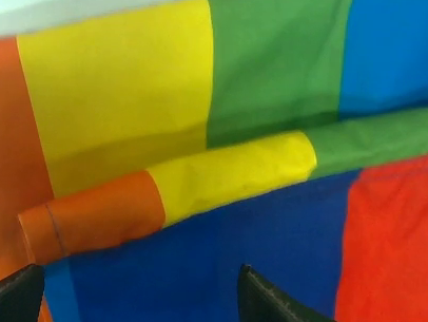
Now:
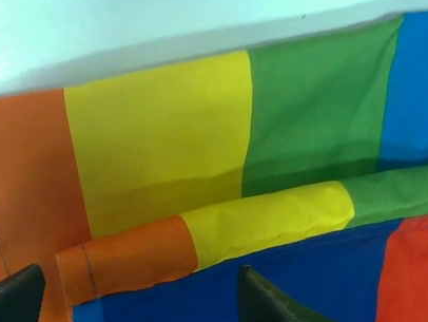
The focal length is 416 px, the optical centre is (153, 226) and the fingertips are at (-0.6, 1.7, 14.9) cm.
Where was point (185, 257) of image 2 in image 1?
[152, 212]
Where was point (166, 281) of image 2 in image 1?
[134, 238]
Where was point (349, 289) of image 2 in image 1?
[315, 239]
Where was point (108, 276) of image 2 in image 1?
[74, 234]
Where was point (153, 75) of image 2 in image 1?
[109, 22]
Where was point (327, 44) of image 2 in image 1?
out of view
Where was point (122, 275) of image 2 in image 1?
[89, 233]
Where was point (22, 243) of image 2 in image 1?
out of view
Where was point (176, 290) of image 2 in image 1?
[145, 247]
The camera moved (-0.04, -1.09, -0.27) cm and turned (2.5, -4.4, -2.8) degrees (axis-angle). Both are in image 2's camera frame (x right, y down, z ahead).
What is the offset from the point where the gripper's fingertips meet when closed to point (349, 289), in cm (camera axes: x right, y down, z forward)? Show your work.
Same point in image 1: (315, 239)
Lens distortion: small
With the camera's turn undone = (315, 239) rotated by (-2.5, 4.4, 2.8) degrees = (352, 267)
Shift in y = 267 - 289 = -22 px
Pixels from centre = 267 - 226 = 41 px
Depth = (focal length * move down - pixels from centre * move ahead) / shift = (416 * (-1.09) - 41 * (-0.27)) / (-22) = (-453.44 - (-11.07)) / (-22) = -442.37 / (-22) = 20.1 cm
Right of the camera = (x - centre x) * depth / focal length = (349 - 153) * 20.1 / 416 = 9.5 cm
Down from the camera = (y - centre y) * depth / focal length = (289 - 226) * 20.1 / 416 = 3.0 cm
From the fingertips = (right, down, depth) - fingertips = (9.5, 3.0, 20.1) - (-0.6, 1.7, 14.9) = (10.1, 1.3, 5.2) cm
Would closing now pinch that exact spot? no
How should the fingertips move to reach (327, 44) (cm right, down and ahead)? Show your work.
Same point in image 1: out of view, so can't triangulate
Depth by eye ~ 16.3 cm
Right of the camera = (x - centre x) * depth / focal length = (327 - 153) * 16.3 / 416 = 6.8 cm
Down from the camera = (y - centre y) * depth / focal length = (44 - 226) * 16.3 / 416 = -7.1 cm
From the fingertips = (right, down, depth) - fingertips = (6.8, -7.1, 16.3) - (-0.6, 1.7, 14.9) = (7.4, -8.8, 1.4) cm
Would closing now pinch that exact spot? no
